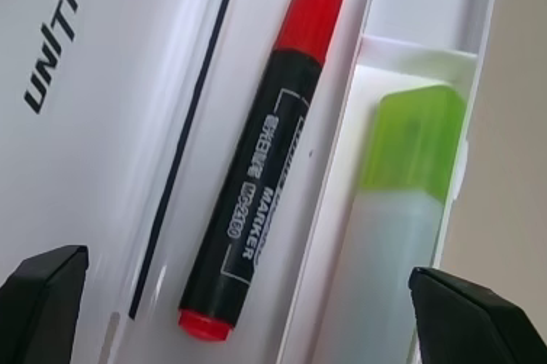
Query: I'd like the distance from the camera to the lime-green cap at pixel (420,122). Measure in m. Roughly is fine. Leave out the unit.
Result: 0.17
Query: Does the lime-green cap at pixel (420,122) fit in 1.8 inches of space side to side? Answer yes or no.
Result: Yes
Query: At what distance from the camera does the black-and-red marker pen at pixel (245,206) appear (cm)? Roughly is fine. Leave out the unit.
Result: 17
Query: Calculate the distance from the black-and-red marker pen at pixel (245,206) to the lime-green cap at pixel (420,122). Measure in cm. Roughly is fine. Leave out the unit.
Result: 6
